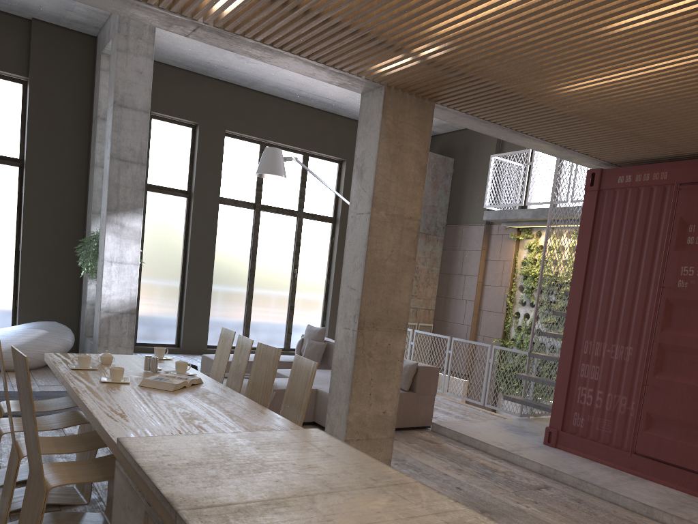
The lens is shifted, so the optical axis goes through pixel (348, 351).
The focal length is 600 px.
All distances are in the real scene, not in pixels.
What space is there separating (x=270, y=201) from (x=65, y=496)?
8970 millimetres

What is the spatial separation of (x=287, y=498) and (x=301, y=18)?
2995 mm

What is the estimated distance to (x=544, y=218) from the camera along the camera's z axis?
9.83 m

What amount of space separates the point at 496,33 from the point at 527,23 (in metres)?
0.22

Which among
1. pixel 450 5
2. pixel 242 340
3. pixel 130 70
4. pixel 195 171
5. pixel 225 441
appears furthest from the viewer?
pixel 195 171

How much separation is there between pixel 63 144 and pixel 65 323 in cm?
286

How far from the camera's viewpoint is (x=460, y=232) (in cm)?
1241

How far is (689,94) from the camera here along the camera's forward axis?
4.19 meters

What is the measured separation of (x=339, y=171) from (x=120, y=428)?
10.9 m

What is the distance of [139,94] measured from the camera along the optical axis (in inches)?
333

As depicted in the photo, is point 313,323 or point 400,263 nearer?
point 400,263

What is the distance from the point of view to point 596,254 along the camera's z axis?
6.44m

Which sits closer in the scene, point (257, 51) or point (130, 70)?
point (257, 51)

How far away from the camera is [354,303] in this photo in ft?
16.3

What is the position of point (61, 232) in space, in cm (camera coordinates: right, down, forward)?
(-467, -194, 969)

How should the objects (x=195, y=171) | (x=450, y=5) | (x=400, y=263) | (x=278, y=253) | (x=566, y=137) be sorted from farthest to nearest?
(x=278, y=253) > (x=195, y=171) > (x=566, y=137) > (x=400, y=263) > (x=450, y=5)

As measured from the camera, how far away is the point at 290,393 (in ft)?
12.8

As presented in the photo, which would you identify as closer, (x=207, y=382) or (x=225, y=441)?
(x=225, y=441)

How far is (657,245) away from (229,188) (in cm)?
813

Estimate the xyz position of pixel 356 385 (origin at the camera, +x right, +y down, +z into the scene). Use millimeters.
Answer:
(66, 282, 5012)

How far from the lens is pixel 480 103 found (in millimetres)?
4885

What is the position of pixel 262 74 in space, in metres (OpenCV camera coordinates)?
(-1.51, -4.86, 10.47)

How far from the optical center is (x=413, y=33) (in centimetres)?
370
